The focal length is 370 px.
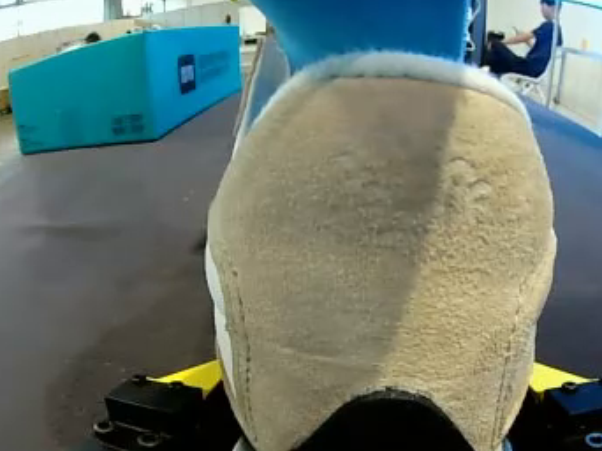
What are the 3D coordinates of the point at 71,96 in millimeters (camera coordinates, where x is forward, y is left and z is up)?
(427, 331, 172)

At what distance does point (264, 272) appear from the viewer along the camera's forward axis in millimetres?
64

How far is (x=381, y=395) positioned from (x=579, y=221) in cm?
25.8

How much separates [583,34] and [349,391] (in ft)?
13.78

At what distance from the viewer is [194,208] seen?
27.4cm

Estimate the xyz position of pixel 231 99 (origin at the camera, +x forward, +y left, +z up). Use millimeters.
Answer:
(651, 134, 227)

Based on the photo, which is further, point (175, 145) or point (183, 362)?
point (175, 145)

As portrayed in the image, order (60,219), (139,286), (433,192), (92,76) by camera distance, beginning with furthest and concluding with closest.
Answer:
(92,76) → (60,219) → (139,286) → (433,192)

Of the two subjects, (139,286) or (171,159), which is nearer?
(139,286)

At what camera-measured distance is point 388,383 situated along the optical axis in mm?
59

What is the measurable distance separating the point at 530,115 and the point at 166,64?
579mm

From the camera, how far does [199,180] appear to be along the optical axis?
321mm

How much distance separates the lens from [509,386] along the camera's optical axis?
60 mm

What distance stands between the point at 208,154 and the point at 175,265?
0.646 feet

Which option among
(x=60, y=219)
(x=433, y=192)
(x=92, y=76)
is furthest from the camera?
(x=92, y=76)

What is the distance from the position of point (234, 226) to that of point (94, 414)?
0.12m

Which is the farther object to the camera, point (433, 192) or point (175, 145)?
point (175, 145)

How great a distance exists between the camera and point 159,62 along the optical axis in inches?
16.65

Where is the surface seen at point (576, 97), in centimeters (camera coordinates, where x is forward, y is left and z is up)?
(306.2, -293.4, 142.3)

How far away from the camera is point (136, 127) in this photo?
0.44 m

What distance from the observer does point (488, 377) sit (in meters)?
0.06

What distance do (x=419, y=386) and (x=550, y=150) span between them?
42.5 cm

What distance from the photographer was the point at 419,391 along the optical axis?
0.06 m
